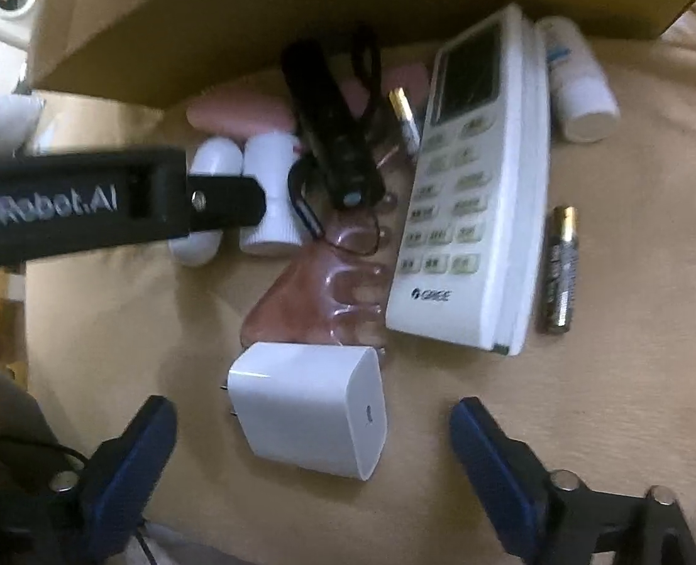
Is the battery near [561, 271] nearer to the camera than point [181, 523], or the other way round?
The battery near [561, 271]
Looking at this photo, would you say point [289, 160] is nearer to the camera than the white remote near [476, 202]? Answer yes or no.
No
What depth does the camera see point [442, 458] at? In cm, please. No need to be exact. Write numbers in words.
Thirteen centimetres
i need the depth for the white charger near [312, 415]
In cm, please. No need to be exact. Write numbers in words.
Ten centimetres
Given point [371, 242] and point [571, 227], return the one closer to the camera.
Point [571, 227]
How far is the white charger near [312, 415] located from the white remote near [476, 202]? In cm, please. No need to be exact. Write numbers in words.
Eight centimetres
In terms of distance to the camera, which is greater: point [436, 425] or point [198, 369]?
Point [198, 369]
